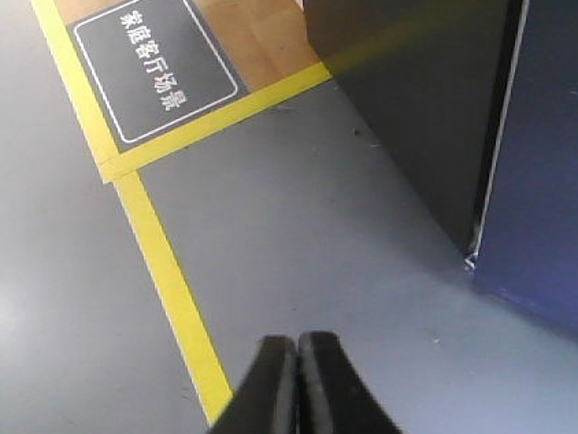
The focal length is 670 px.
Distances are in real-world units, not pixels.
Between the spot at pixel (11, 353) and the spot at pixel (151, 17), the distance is 3 feet.
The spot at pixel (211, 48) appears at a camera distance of 5 feet.
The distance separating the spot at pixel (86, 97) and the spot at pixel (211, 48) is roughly 1 foot.
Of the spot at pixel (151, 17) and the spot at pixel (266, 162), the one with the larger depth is the spot at pixel (151, 17).
